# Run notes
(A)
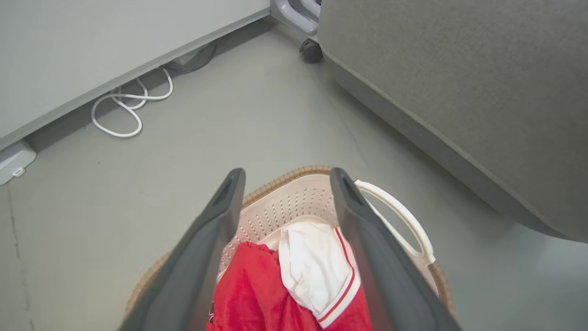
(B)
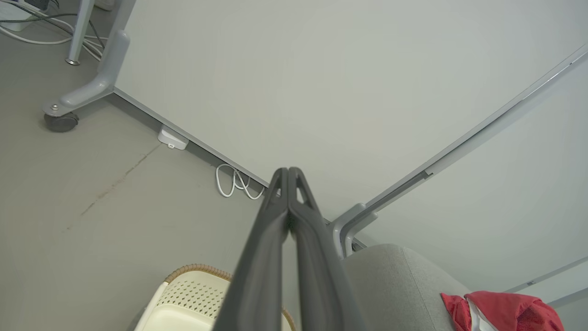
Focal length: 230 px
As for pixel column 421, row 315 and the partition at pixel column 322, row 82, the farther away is the partition at pixel column 322, row 82.
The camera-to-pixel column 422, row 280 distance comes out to 55.5 cm.
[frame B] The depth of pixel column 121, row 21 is 56.2 cm.
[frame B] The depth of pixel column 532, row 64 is 59.0 cm.
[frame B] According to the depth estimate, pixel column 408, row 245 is 105.5 cm from the camera.
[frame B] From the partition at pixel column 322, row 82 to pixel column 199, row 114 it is 39.1 cm.
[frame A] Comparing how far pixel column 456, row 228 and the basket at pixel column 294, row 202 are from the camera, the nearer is the basket at pixel column 294, row 202.
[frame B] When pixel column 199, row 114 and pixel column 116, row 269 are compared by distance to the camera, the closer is pixel column 116, row 269.
